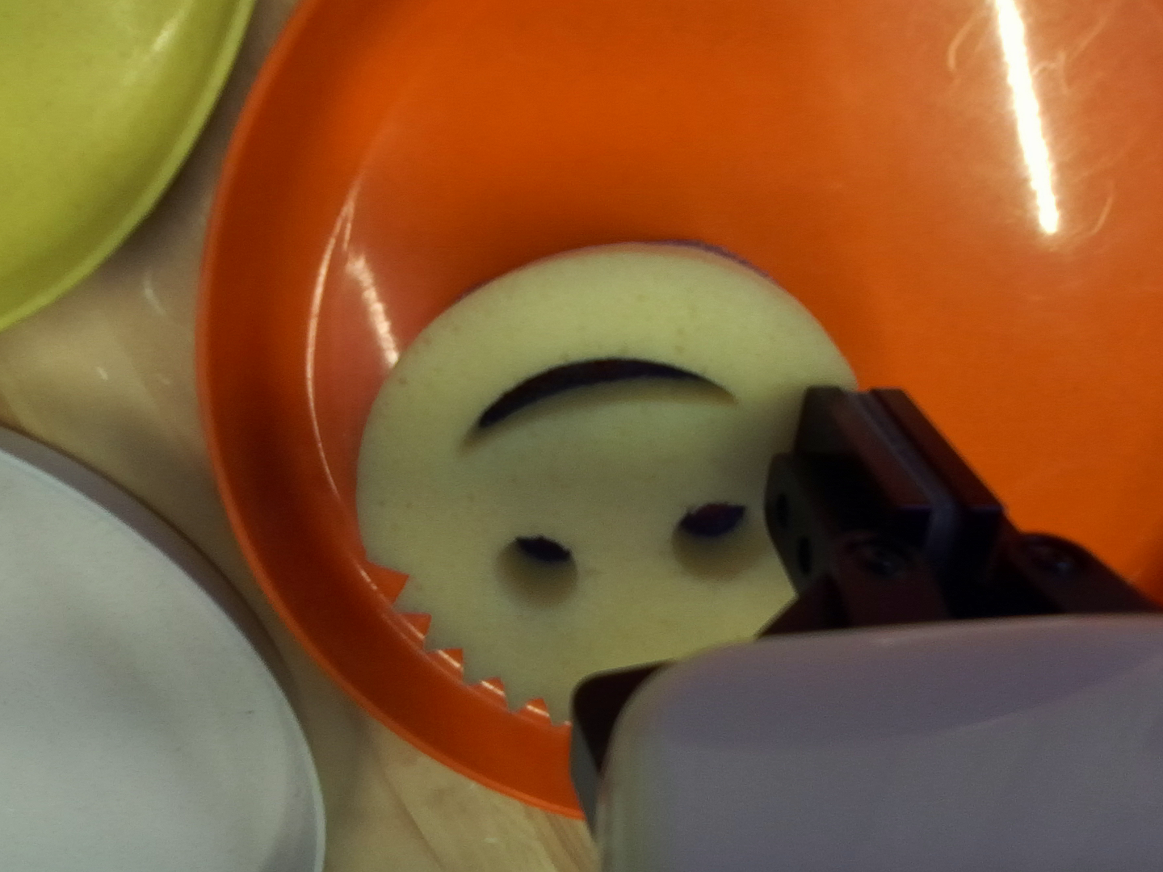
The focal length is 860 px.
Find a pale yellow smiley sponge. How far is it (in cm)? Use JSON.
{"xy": [590, 332], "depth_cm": 15.1}
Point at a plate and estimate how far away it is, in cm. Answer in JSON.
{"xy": [637, 129], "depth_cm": 17.9}
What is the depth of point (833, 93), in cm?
17.5
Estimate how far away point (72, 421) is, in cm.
21.8
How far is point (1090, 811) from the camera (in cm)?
6.2
